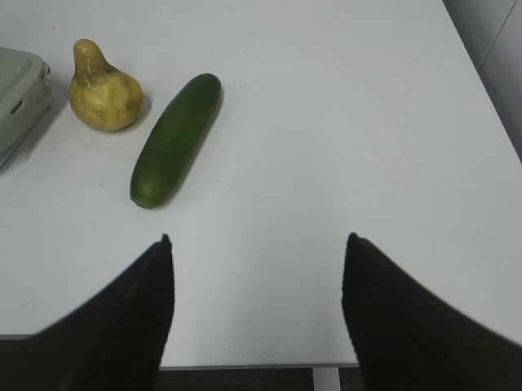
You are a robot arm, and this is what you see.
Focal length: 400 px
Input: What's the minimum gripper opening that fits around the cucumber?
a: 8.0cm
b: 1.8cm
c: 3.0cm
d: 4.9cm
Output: d
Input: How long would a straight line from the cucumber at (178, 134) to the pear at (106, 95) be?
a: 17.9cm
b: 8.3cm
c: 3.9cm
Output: b
